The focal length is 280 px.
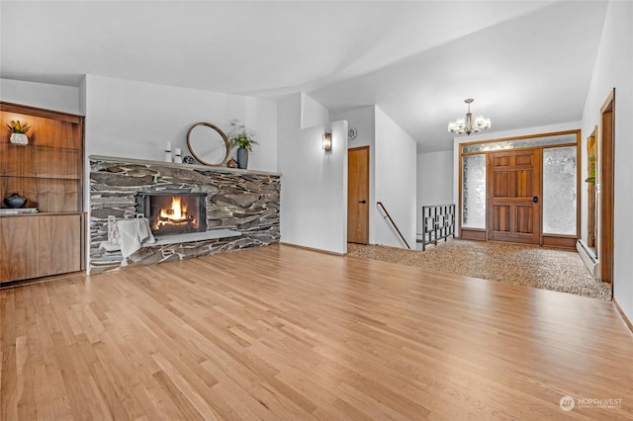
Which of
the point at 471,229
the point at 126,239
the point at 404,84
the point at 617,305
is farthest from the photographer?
the point at 471,229

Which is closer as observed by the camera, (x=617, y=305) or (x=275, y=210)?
(x=617, y=305)

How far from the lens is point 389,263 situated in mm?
4281

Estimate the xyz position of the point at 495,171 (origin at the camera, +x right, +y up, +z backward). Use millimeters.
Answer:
(4116, 901, -6395)

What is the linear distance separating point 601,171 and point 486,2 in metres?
2.37

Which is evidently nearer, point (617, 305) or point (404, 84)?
point (617, 305)

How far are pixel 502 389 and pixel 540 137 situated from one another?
6.28 metres

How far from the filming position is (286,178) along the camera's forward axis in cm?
579

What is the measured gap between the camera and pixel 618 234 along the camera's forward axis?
254 centimetres

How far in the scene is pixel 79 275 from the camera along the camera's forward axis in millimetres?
3645

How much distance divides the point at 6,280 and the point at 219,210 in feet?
8.74

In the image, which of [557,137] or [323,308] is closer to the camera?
[323,308]

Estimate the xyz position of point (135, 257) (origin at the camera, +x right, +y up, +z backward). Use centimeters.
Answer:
(-263, -68, -402)

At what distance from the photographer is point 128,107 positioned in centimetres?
408

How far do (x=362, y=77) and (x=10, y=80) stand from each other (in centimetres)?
499

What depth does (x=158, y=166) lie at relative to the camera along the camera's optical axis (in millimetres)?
4203

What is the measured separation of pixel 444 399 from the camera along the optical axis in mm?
1380

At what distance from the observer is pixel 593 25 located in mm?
3361

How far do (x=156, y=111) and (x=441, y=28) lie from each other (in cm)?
423

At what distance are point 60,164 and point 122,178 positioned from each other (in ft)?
2.50

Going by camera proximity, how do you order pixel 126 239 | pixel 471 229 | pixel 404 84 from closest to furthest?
pixel 126 239 → pixel 404 84 → pixel 471 229

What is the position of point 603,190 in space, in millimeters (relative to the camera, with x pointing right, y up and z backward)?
(3315, 234, -3199)

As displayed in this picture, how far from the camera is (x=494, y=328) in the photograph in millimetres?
2145
